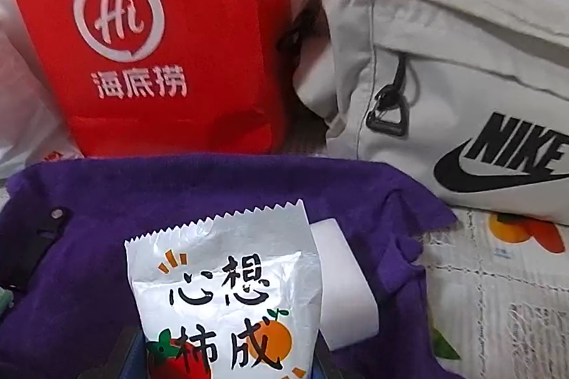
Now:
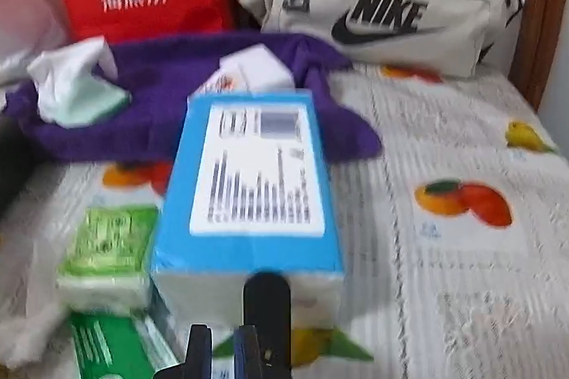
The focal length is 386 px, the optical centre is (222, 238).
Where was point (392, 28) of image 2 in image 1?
[521, 171]
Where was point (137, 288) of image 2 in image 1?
out of view
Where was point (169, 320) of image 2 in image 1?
out of view
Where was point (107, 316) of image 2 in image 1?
out of view
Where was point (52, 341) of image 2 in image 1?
out of view
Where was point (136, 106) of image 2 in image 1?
hidden
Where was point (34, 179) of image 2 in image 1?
out of view
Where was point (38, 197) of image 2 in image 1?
out of view
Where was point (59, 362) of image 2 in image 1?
out of view
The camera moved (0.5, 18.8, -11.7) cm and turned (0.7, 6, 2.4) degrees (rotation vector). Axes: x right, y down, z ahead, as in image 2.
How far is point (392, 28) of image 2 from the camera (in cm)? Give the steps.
Match in image 1: (521, 171)
Lens distortion: too large to triangulate
Depth by eye ≈ 37.0 cm
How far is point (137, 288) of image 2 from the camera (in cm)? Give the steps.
Match in image 1: out of view, so can't triangulate
Depth by eye ≈ 20.2 cm
